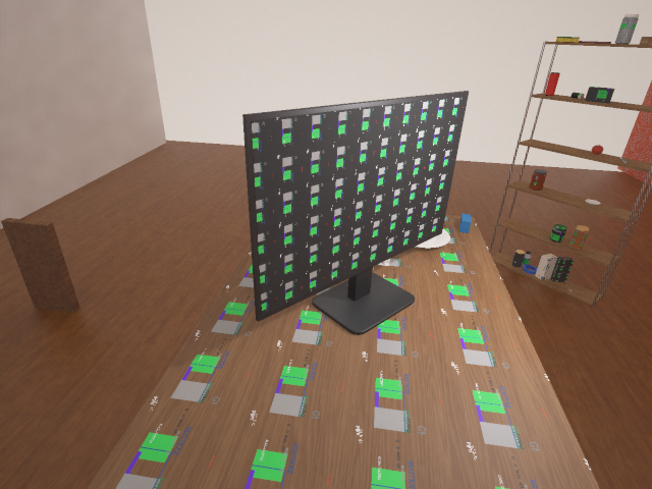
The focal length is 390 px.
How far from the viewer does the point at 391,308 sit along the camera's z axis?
0.94 m

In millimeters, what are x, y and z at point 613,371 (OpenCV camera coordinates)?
(1512, 666, 2069)

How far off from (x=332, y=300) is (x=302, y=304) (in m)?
0.07

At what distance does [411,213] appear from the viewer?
964 mm

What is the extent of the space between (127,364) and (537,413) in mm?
1926

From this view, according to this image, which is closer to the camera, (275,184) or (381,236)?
(275,184)

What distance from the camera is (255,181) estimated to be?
0.62 m

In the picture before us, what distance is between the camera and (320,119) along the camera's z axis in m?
0.67

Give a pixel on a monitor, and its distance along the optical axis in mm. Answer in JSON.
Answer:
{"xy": [346, 200], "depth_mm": 787}

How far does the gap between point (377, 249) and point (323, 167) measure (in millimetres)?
289

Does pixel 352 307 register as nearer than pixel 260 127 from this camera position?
No

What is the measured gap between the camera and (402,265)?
1.14 meters

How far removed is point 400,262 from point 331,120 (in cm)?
58.1

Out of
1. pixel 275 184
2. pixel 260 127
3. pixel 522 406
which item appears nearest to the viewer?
pixel 260 127

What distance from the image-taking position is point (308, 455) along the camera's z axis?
615 millimetres

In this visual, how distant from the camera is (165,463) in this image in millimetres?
597

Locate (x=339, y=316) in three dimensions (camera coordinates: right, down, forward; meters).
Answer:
(0.032, 0.165, 0.907)

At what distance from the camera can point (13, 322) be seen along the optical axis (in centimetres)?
225.7
